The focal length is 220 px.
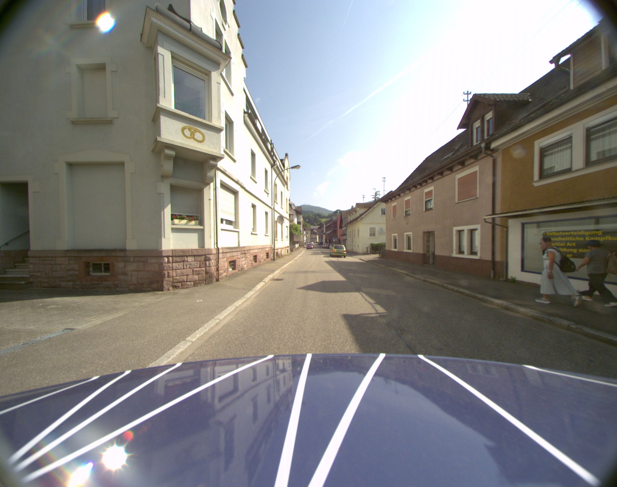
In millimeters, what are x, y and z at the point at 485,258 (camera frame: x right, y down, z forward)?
(7434, 541, 9171)

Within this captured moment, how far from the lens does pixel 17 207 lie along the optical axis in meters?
7.49

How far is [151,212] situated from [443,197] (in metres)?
13.5

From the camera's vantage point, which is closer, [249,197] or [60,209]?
[60,209]

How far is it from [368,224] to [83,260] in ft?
96.2

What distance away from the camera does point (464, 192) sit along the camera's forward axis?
10.5 metres

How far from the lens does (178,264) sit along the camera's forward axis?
7069mm

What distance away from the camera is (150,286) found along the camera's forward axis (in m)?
6.76

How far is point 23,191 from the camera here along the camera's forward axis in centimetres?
767

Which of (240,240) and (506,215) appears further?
(240,240)

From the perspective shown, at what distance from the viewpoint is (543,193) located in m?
6.89

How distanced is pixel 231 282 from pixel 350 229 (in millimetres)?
35402

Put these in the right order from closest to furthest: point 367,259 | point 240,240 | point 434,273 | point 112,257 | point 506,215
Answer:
point 112,257 < point 506,215 < point 240,240 < point 434,273 < point 367,259

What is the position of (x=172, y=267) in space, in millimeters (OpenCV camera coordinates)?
(-4419, 703, 6964)

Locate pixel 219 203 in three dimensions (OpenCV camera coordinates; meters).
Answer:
(-3.72, -1.73, 8.93)

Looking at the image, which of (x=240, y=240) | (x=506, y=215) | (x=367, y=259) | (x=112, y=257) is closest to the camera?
(x=112, y=257)

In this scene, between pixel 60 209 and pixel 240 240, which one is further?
pixel 240 240

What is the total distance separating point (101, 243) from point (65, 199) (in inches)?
67.8

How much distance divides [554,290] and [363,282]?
5.42 m

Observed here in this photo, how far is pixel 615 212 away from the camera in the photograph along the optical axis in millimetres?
5281

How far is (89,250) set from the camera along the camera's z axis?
7.02 meters

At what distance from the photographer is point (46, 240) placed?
6894 millimetres

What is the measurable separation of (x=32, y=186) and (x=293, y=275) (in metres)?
9.78
